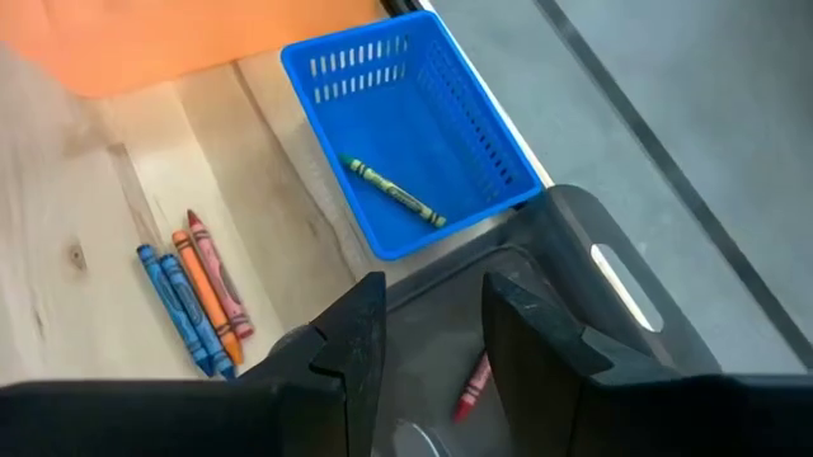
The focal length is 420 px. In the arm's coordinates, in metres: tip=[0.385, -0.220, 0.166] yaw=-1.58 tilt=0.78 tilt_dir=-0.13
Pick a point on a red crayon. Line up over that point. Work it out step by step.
Red crayon: at (478, 380)
Going straight down, the gripper lands at: (390, 360)
Error right in the image ≈ 0.055 m
Error up in the image ≈ -0.011 m
Image right, in the arm's axes = (cos(yaw), sin(yaw)) = (cos(-1.58), sin(-1.58)) = (-0.009, -1.000)
Image up, in the arm's axes = (-sin(yaw), cos(yaw)) = (1.000, -0.009)
Move = error right * image right + error up * image up = 0.055 * (-0.009, -1.000) + (-0.011) * (1.000, -0.009) = (-0.011, -0.055) m
New position = tip + move = (0.385, -0.220) + (-0.011, -0.055) = (0.374, -0.275) m
Length of the move = sqrt((-0.011)^2 + (-0.055)^2) = 0.056 m
Lined up before the move (within 0.02 m)? 0.056 >= 0.02, so no
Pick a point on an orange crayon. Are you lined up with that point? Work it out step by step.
Orange crayon: at (182, 240)
Going straight down, the gripper lands at: (390, 360)
Error right in the image ≈ -0.134 m
Error up in the image ≈ 0.068 m
Image right, in the arm's axes = (cos(yaw), sin(yaw)) = (cos(-1.58), sin(-1.58)) = (-0.009, -1.000)
Image up, in the arm's axes = (-sin(yaw), cos(yaw)) = (1.000, -0.009)
Move = error right * image right + error up * image up = -0.134 * (-0.009, -1.000) + 0.068 * (1.000, -0.009) = (0.069, 0.133) m
New position = tip + move = (0.385, -0.220) + (0.069, 0.133) = (0.454, -0.087) m
Length of the move = sqrt(0.069^2 + 0.133^2) = 0.150 m
Lined up (within 0.02 m)? 0.150 >= 0.02, so no
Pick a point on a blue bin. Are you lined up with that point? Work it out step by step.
Blue bin: at (396, 103)
Going straight down, the gripper lands at: (390, 360)
Error right in the image ≈ 0.001 m
Error up in the image ≈ 0.190 m
Image right, in the arm's axes = (cos(yaw), sin(yaw)) = (cos(-1.58), sin(-1.58)) = (-0.009, -1.000)
Image up, in the arm's axes = (-sin(yaw), cos(yaw)) = (1.000, -0.009)
Move = error right * image right + error up * image up = 0.001 * (-0.009, -1.000) + 0.190 * (1.000, -0.009) = (0.190, -0.003) m
New position = tip + move = (0.385, -0.220) + (0.190, -0.003) = (0.575, -0.223) m
Length of the move = sqrt(0.190^2 + (-0.003)^2) = 0.190 m
Lined up (within 0.02 m)? 0.190 >= 0.02, so no
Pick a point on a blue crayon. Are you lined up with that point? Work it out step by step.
Blue crayon: at (145, 249)
Going straight down, the gripper lands at: (390, 360)
Error right in the image ≈ -0.154 m
Error up in the image ≈ 0.062 m
Image right, in the arm's axes = (cos(yaw), sin(yaw)) = (cos(-1.58), sin(-1.58)) = (-0.009, -1.000)
Image up, in the arm's axes = (-sin(yaw), cos(yaw)) = (1.000, -0.009)
Move = error right * image right + error up * image up = -0.154 * (-0.009, -1.000) + 0.062 * (1.000, -0.009) = (0.063, 0.153) m
New position = tip + move = (0.385, -0.220) + (0.063, 0.153) = (0.448, -0.067) m
Length of the move = sqrt(0.063^2 + 0.153^2) = 0.165 m
Lined up (within 0.02 m)? 0.165 >= 0.02, so no
